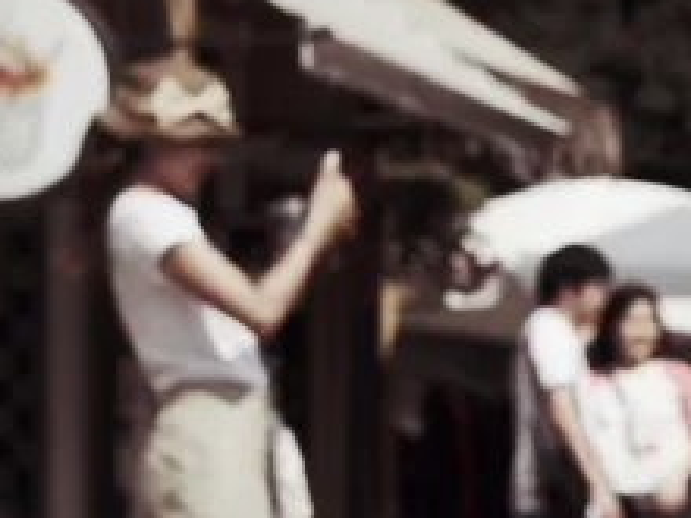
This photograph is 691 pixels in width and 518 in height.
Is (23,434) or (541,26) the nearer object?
(23,434)

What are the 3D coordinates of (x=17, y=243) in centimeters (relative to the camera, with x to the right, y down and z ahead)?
(-132, -6, 2282)

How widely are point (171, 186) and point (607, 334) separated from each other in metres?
8.21

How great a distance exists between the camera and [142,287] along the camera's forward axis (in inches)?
490

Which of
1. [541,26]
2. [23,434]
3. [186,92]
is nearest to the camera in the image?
[186,92]

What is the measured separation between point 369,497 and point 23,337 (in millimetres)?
5434

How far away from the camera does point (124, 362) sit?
23.2m

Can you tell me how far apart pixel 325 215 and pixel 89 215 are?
423 inches

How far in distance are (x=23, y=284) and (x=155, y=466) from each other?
420 inches

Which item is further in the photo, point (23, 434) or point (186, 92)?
point (23, 434)

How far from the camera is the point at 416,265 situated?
27.5 meters

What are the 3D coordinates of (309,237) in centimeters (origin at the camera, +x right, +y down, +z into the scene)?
(-8, -5, 1223)

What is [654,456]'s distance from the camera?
20514 millimetres

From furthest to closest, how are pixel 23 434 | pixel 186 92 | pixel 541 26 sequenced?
pixel 541 26
pixel 23 434
pixel 186 92

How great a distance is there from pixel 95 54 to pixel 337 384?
10.0 metres

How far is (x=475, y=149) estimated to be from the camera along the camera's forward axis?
27.8 meters

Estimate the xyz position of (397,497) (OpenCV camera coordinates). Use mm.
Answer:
(261, 1206, 28615)

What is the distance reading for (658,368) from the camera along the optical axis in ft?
67.9

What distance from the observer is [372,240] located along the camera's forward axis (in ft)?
91.5

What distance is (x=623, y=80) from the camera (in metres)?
44.9

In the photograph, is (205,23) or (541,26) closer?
(205,23)

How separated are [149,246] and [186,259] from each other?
14 cm

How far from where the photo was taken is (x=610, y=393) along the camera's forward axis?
809 inches
